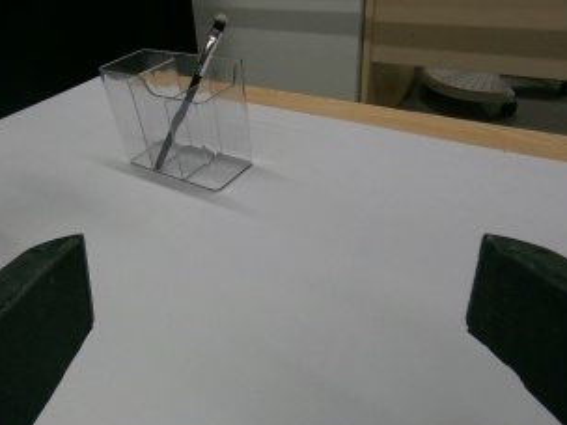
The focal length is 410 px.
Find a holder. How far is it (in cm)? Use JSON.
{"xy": [155, 107], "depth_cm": 34.9}
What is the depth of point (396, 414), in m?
0.198
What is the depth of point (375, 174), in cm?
36.5
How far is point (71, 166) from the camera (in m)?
0.439
